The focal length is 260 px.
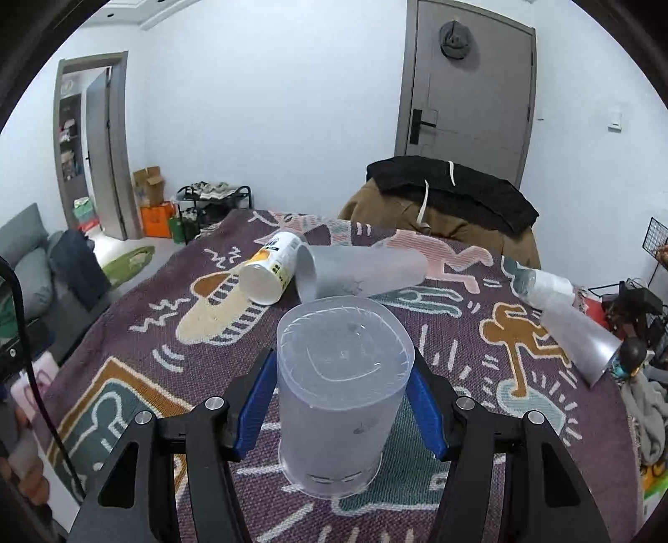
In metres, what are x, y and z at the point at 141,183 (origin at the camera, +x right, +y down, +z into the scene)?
(-1.890, -0.999, 1.788)

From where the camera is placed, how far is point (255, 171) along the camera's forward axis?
1716mm

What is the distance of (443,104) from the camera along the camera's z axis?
1183 mm

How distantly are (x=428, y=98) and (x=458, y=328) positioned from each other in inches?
60.32

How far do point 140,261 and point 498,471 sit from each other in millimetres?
2519

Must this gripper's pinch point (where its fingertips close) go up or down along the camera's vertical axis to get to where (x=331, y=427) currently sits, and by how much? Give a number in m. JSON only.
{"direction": "down", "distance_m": 0.018}

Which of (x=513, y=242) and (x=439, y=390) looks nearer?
(x=439, y=390)

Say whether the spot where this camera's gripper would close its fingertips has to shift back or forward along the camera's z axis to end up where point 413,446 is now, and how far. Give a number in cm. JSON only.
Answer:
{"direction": "forward", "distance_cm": 6.3}

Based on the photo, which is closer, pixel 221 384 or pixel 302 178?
pixel 221 384

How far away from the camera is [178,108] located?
1466mm

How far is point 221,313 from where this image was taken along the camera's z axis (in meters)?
0.317

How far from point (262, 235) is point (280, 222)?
4.6 cm

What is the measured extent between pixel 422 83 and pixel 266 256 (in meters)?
1.568

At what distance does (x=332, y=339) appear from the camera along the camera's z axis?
100 mm

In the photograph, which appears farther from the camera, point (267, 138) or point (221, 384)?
point (267, 138)

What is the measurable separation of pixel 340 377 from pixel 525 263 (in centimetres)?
64.9

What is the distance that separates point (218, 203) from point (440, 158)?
5.145ft

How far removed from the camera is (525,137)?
1124mm

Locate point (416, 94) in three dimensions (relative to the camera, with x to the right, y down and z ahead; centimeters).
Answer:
(47.5, -117.5, 118.8)

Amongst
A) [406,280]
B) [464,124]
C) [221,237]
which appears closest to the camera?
[406,280]

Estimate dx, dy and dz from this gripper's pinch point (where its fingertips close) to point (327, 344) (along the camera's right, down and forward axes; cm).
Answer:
(-0.5, -1.4, -3.0)

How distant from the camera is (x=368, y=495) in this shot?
155mm

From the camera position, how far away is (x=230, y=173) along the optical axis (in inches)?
69.20

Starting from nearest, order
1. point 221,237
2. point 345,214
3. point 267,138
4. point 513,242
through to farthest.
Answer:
1. point 221,237
2. point 513,242
3. point 345,214
4. point 267,138

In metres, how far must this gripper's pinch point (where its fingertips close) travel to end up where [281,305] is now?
0.222

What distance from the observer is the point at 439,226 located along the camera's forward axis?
645 millimetres

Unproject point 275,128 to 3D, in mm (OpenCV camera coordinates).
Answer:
(-433, -1102, 1503)
